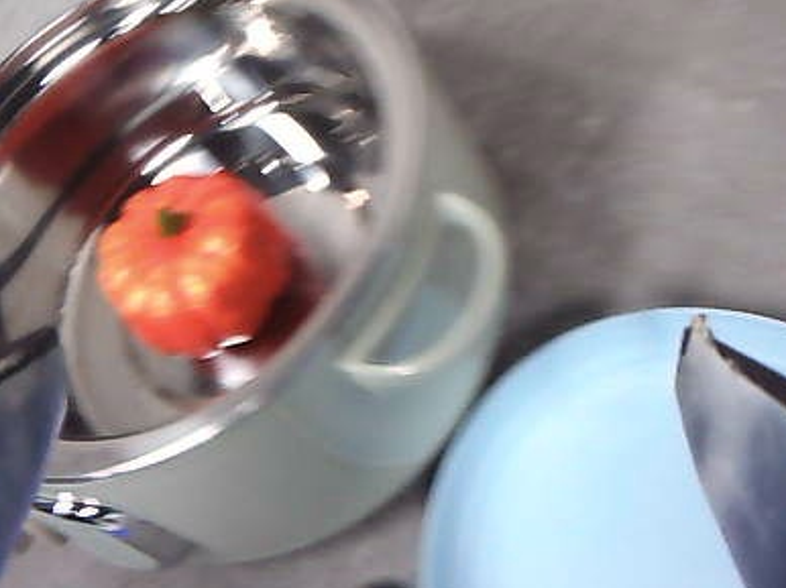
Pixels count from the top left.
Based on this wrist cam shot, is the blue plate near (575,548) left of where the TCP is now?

No

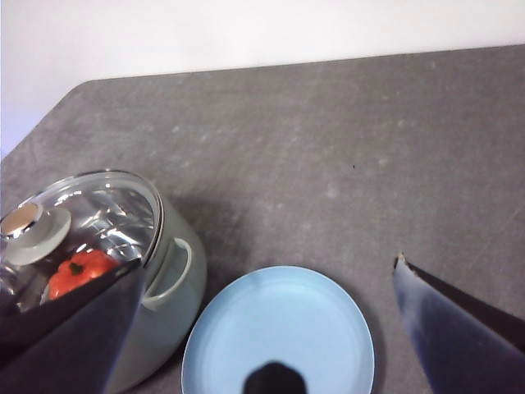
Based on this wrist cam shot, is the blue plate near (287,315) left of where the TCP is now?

No

